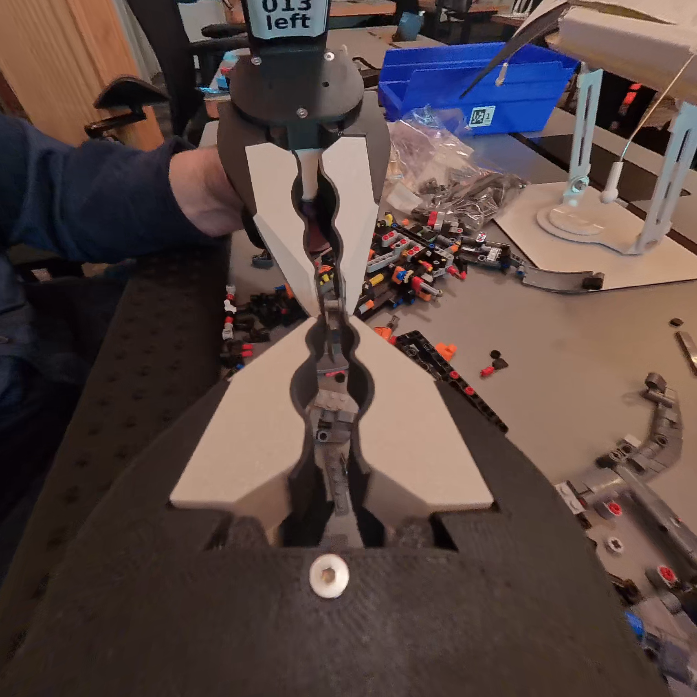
Input: For this image, determine the depth of the white stand @ x=598, y=229. Answer in a sentence.
Output: The white stand @ x=598, y=229 lies at roughly 38.9 cm from the camera.
Input: Looking at this photo, what's the depth of the spot at pixel x=603, y=536? Answer in a sentence.
Output: The spot at pixel x=603, y=536 sits 19.3 cm from the camera.
Input: how far away is the spot at pixel x=104, y=79 from the camera in this shot
Answer in a sentence.
Output: From where the picture was taken, the spot at pixel x=104, y=79 is about 56.2 cm away.
Input: Which one's nearer, the spot at pixel x=633, y=412 or the spot at pixel x=87, y=291? Answer in a sentence.
Output: Of the two, the spot at pixel x=633, y=412 and the spot at pixel x=87, y=291, the one nearest the camera is the spot at pixel x=633, y=412.
